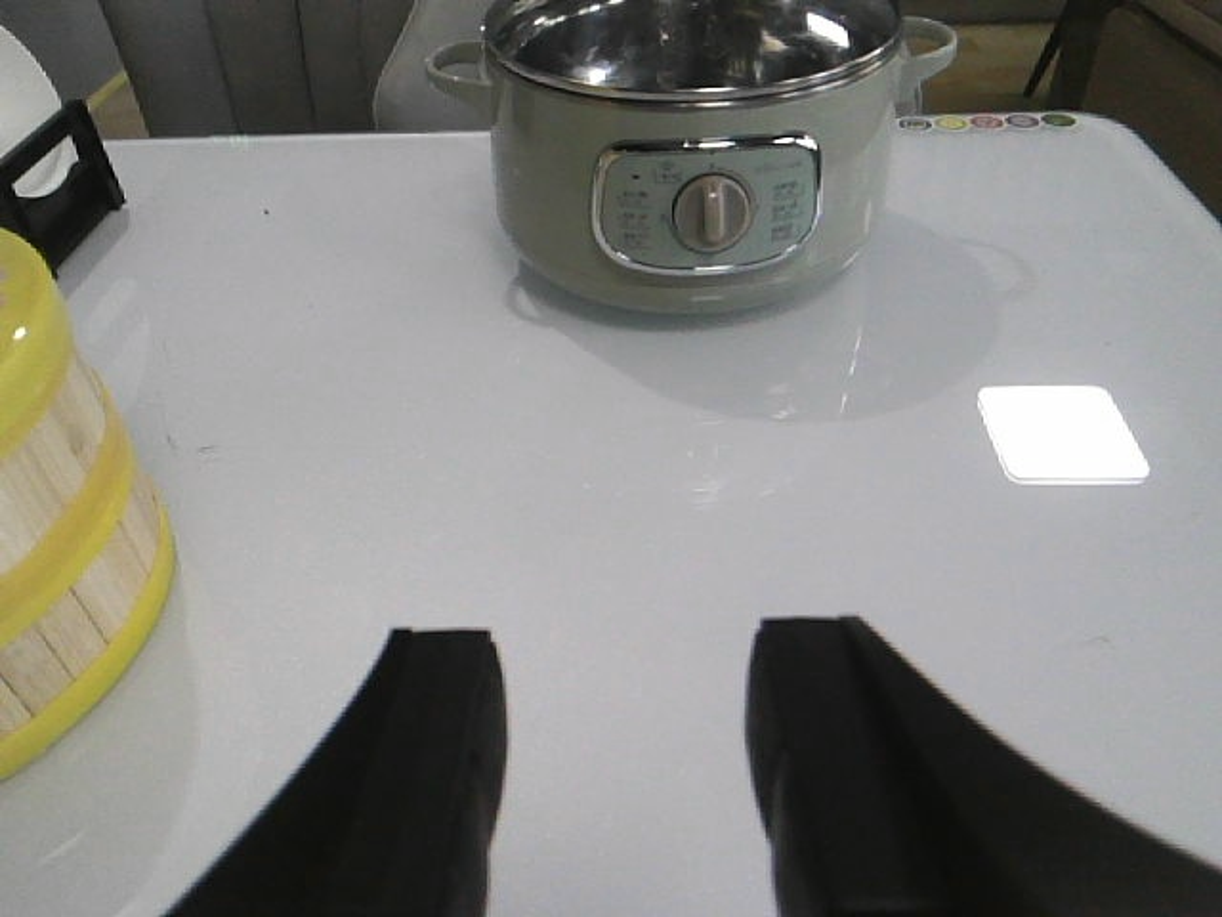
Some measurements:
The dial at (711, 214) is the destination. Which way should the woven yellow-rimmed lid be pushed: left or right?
right

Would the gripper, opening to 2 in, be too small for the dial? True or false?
false

